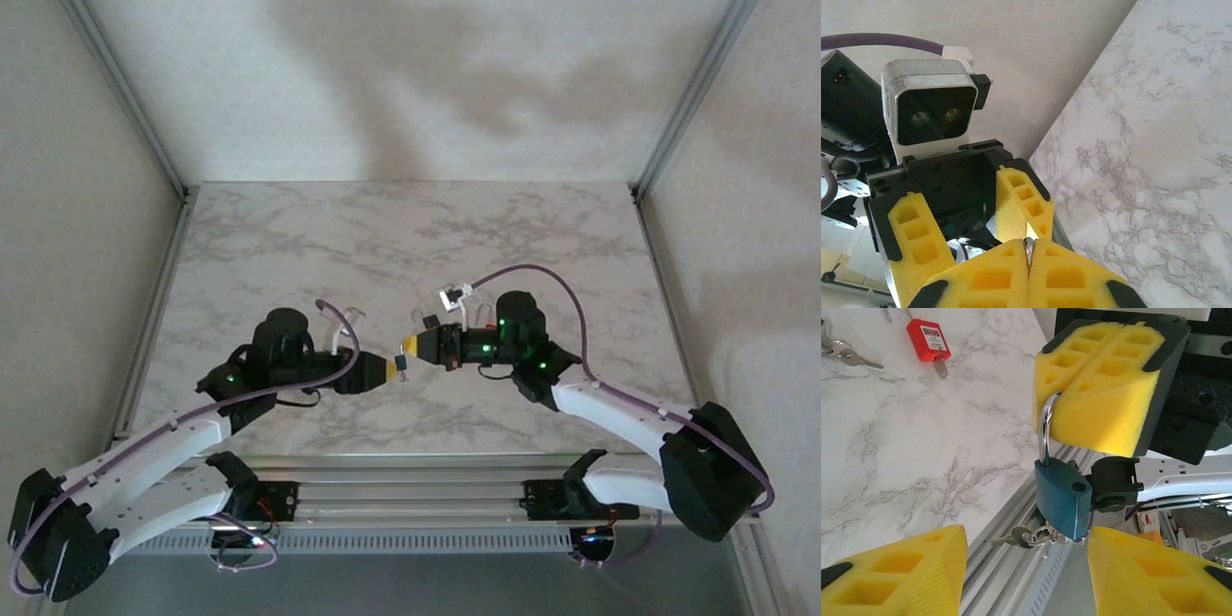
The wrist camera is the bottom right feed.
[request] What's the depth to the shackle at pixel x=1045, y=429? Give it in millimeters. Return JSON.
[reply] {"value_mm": 88}
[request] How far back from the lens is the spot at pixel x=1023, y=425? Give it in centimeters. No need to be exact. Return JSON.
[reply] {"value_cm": 46}
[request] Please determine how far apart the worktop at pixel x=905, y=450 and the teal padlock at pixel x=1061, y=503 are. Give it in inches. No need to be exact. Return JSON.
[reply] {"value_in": 9}
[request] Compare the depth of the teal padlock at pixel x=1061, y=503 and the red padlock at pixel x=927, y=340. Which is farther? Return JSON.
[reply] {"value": "red padlock"}
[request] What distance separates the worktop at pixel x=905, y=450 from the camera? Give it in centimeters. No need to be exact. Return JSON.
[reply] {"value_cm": 27}
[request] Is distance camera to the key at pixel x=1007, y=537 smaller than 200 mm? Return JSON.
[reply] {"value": false}
